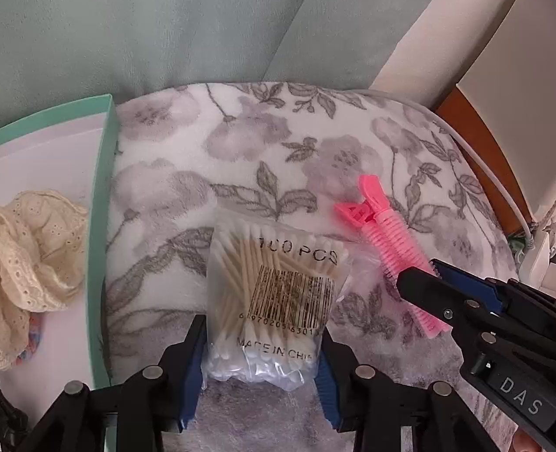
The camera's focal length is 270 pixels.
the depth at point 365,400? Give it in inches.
2.6 inches
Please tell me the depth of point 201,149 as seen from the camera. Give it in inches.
7.0 inches
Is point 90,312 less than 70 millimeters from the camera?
no
